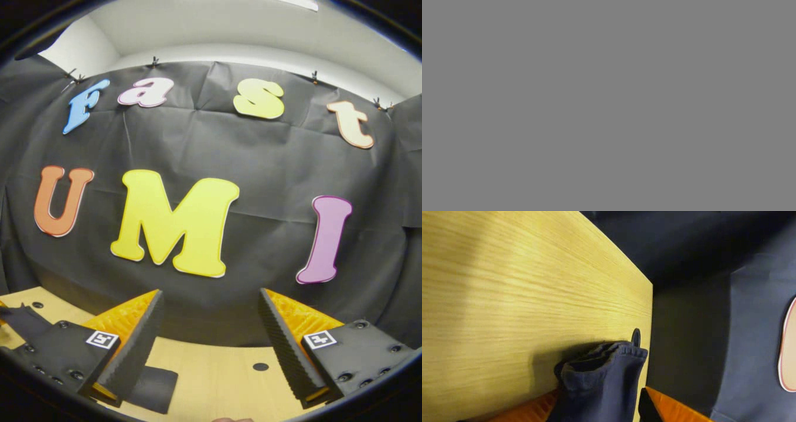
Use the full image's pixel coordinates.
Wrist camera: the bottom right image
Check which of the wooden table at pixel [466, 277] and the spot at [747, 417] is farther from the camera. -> the spot at [747, 417]
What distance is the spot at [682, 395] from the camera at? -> ~38.8 centimeters
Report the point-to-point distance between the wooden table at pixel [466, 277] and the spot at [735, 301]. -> ~44.0 centimeters
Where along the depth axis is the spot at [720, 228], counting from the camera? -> ~36.6 centimeters
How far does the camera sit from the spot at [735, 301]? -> ~34.3 centimeters
